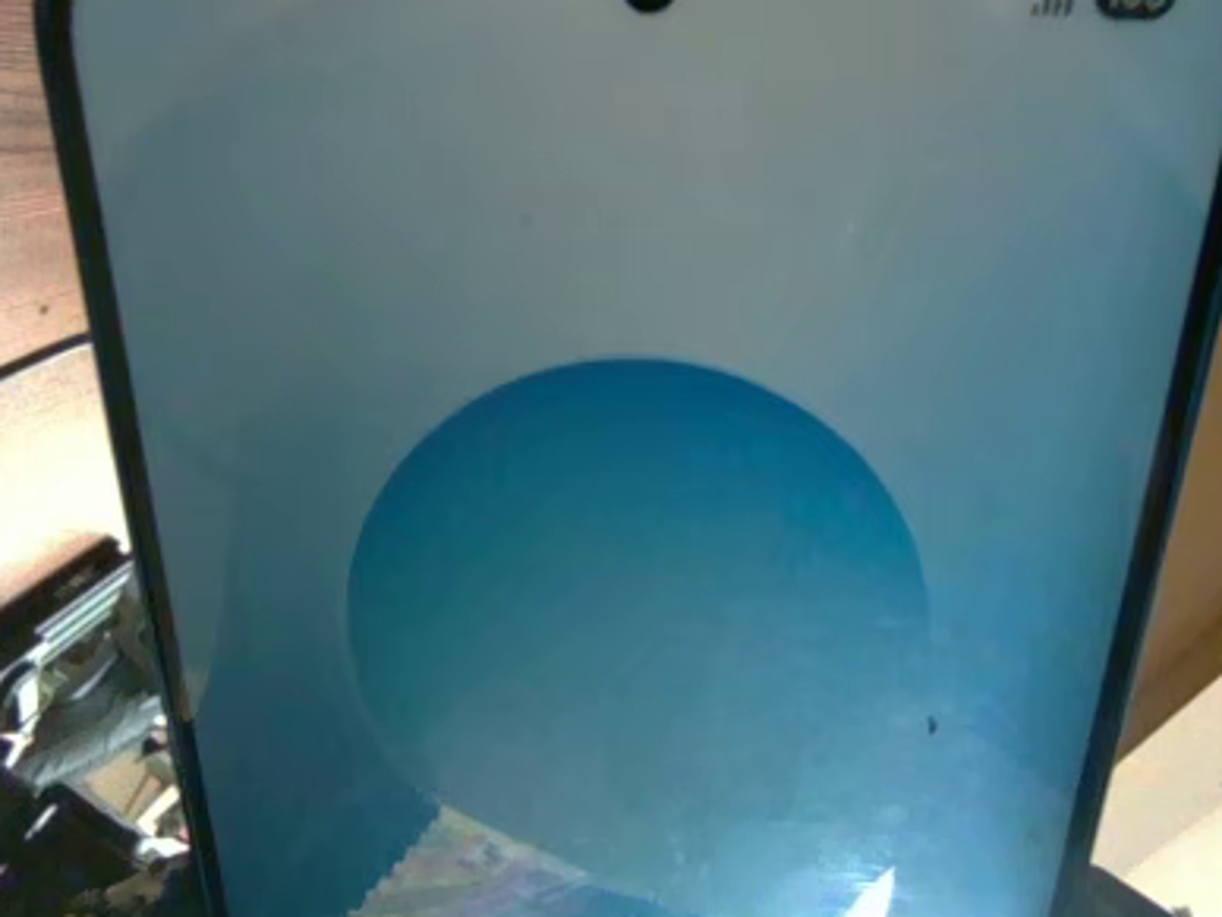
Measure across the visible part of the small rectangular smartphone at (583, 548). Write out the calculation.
Actual size ~ 7.3 cm
Endpoints: (137, 548), (1160, 548)
Size in the image = 1160 - 137 = 1023 px
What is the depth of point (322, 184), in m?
0.063
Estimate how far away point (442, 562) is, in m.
0.073
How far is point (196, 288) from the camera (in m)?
0.065
